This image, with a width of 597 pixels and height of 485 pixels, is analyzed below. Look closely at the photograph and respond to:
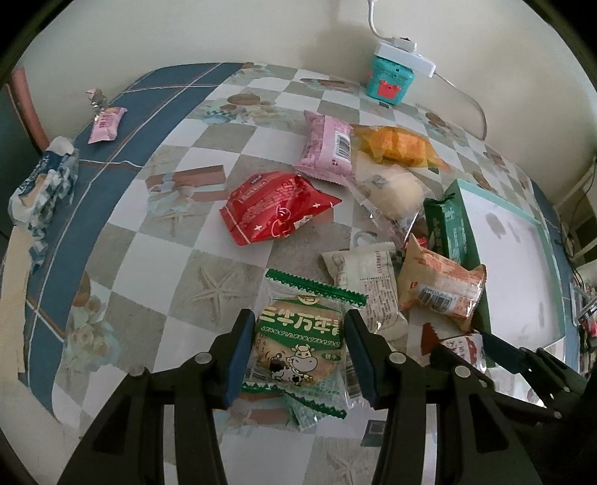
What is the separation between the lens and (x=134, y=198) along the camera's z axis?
193mm

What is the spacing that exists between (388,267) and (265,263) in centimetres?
10.0

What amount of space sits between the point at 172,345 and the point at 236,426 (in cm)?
7.8

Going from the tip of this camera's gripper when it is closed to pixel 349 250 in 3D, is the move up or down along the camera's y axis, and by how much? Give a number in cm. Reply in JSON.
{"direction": "up", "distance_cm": 4.0}

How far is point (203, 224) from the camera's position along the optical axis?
193 millimetres

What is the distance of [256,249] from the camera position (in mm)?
189

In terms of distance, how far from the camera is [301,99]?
0.304 metres

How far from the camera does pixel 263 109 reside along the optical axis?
0.913 ft

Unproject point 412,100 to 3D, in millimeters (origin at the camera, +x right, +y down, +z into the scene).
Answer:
(257, -351, 378)

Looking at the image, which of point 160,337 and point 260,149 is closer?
point 160,337

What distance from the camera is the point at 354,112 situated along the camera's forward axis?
0.308m

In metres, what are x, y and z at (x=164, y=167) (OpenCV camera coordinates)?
(-0.151, -0.102, 0.215)

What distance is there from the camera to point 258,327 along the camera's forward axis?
11.2cm

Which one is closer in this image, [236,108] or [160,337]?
[160,337]

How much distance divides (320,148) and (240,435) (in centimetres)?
25.6

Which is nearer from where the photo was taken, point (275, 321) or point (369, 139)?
point (275, 321)

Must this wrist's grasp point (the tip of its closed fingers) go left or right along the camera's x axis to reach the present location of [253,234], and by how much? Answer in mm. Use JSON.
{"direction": "left", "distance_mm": 29}

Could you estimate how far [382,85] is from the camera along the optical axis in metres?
0.317

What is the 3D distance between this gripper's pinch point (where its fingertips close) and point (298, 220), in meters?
0.079

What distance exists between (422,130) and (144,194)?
1.440ft

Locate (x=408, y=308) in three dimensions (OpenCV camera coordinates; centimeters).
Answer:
(9.9, 4.6, 18.4)

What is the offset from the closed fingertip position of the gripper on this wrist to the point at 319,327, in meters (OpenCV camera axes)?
(0.012, 0.002, -0.016)

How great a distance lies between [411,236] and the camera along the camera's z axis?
0.176m

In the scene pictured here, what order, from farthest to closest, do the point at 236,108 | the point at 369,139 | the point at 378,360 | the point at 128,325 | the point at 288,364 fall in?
the point at 236,108 > the point at 369,139 > the point at 128,325 > the point at 288,364 > the point at 378,360

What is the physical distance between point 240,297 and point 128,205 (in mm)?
160

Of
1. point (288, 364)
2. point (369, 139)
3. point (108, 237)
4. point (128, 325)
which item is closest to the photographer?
point (288, 364)

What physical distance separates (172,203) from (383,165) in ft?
0.813
